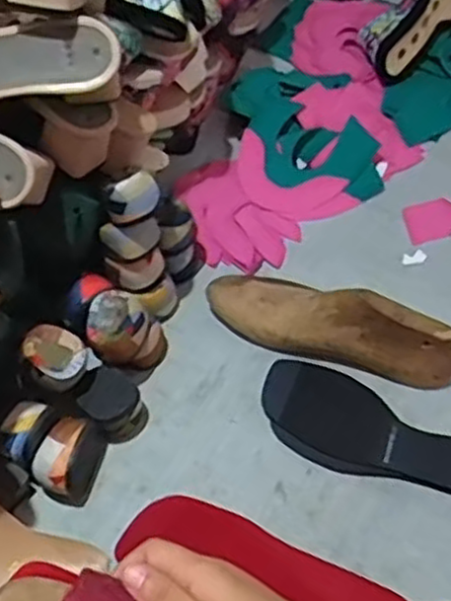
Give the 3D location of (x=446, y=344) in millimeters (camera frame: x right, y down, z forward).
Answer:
(196, 39, 653)

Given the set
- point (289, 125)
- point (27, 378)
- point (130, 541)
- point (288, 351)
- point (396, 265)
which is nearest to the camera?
point (130, 541)

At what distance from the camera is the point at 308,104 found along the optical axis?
0.897 metres

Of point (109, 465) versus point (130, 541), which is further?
point (109, 465)

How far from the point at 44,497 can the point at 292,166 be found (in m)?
0.454

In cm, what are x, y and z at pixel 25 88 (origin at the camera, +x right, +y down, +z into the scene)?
(-15.5, -16.4, 57.5)

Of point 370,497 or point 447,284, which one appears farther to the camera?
point 447,284

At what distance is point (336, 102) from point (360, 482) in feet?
1.581

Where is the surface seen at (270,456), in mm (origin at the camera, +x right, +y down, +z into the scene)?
(40, 137, 650)

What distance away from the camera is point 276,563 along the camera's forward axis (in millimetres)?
565

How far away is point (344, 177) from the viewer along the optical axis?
0.852 meters

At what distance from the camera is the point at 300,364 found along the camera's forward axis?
70.3 centimetres

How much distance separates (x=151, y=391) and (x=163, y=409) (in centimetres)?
2.1

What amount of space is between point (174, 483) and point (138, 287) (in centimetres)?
19.2

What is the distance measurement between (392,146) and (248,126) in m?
0.174

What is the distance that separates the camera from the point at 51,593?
37.8 cm

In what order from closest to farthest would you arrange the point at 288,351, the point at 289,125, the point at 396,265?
the point at 288,351
the point at 396,265
the point at 289,125

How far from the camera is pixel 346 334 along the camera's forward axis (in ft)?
2.215

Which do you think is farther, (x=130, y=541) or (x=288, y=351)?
(x=288, y=351)

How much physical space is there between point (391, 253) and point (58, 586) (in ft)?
1.752

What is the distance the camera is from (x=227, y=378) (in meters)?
0.706

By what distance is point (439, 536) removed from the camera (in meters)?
0.605

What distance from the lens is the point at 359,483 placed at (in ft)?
2.079
